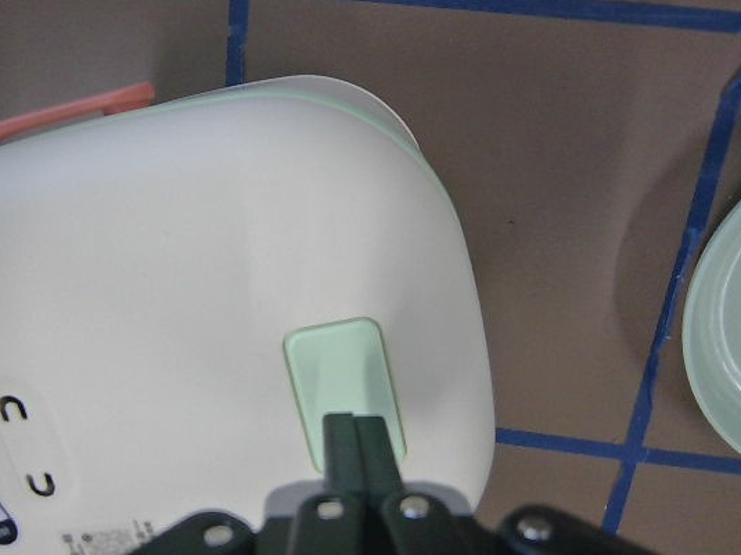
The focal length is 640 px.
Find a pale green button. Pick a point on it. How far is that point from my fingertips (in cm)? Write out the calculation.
Where the fingertips would meet: pixel (355, 459), depth ≈ 16.0 cm
Pale green button: pixel (338, 367), depth ≈ 16.7 cm
Ahead = object depth - fingertip depth = 16.7 - 16.0 = 0.7 cm
Right of the fingertips ≈ -0.4 cm
Down from the fingertips ≈ -2.1 cm
Distance = √(ahead² + right² + down²) = √(0.7² + (-0.4)² + (-2.1)²) = 2.2 cm
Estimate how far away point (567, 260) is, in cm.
34.1
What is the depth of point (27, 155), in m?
0.172
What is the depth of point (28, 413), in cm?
17.7
